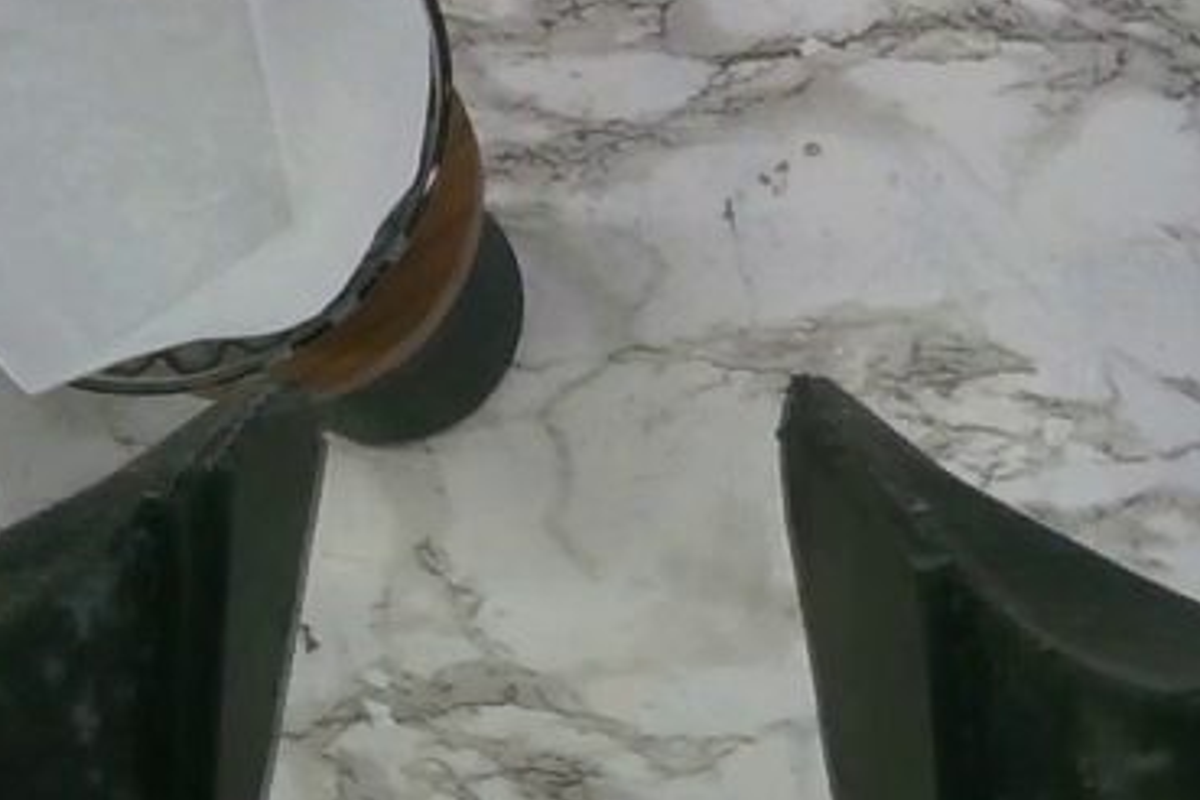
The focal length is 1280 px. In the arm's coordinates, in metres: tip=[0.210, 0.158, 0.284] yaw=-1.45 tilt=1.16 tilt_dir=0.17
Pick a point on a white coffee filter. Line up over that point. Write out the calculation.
White coffee filter: pixel (95, 108)
Going straight down, the gripper lands at: (671, 548)
Error right in the image ≈ -0.088 m
Error up in the image ≈ 0.065 m
Image right, in the arm's axes = (cos(yaw), sin(yaw)) = (cos(-1.45), sin(-1.45)) = (0.121, -0.993)
Image up, in the arm's axes = (-sin(yaw), cos(yaw)) = (0.993, 0.121)
Move = error right · image right + error up · image up = -0.088 · (0.121, -0.993) + 0.065 · (0.993, 0.121) = (0.054, 0.095) m
New position = tip + move = (0.210, 0.158) + (0.054, 0.095) = (0.264, 0.253) m
Distance to move = √(0.054² + 0.095²) = 0.109 m
Lined up before moving (within 0.02 m)? 0.109 ≥ 0.02, so no
